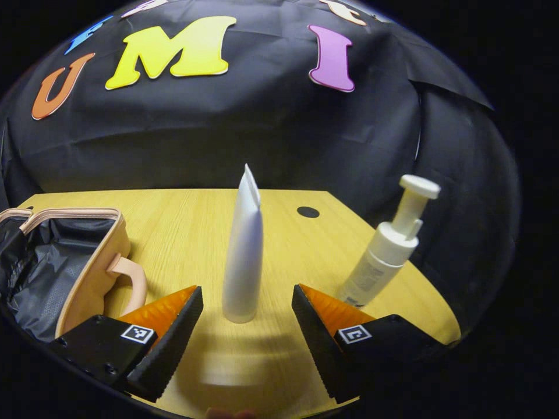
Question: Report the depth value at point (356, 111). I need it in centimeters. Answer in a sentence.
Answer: The distance between the lens and point (356, 111) is 43.0 centimeters.

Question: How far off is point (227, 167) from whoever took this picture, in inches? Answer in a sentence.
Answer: The camera is separated from point (227, 167) by 16.9 inches.

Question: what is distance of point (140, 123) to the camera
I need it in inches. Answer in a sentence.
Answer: Point (140, 123) appears at a camera distance of 11.7 inches.

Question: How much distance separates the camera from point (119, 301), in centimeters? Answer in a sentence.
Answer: Point (119, 301) lies at roughly 12.5 centimeters from the camera.

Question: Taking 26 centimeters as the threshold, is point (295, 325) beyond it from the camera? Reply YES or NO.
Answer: NO.

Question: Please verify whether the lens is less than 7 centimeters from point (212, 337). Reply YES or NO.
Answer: NO.

